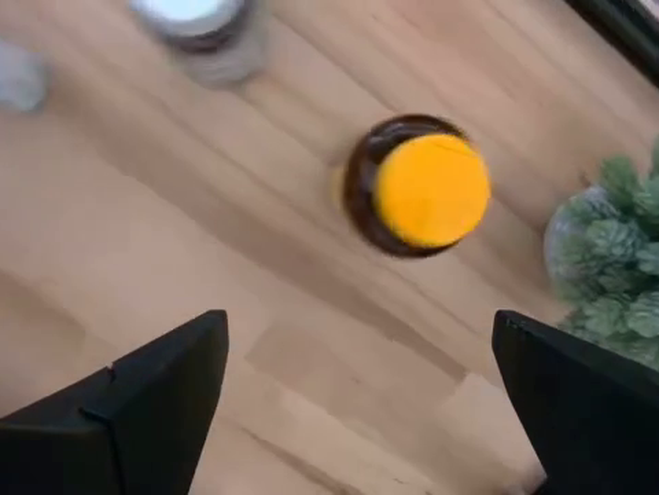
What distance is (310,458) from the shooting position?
0.354m

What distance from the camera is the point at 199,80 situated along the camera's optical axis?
29.1cm

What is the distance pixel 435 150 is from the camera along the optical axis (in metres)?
0.188

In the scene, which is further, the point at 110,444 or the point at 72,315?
the point at 72,315

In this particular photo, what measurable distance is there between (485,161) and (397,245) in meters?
0.150

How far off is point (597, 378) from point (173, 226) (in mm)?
291

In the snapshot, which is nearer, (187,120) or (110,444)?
(110,444)

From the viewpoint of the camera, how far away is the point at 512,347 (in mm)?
98

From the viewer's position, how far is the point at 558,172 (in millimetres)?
332

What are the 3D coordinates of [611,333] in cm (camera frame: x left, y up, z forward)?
(-15.2, -4.6, 24.1)

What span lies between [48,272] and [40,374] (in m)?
0.079

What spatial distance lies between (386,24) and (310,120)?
83 millimetres

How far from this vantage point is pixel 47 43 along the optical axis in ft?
0.953

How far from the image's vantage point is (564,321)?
0.280 meters

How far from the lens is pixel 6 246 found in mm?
309

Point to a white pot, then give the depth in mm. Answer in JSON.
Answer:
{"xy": [560, 252], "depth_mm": 266}

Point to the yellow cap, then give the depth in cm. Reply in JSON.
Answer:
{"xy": [422, 189], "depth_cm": 18.9}

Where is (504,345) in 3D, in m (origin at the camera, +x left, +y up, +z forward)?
(-0.040, -0.023, 0.103)
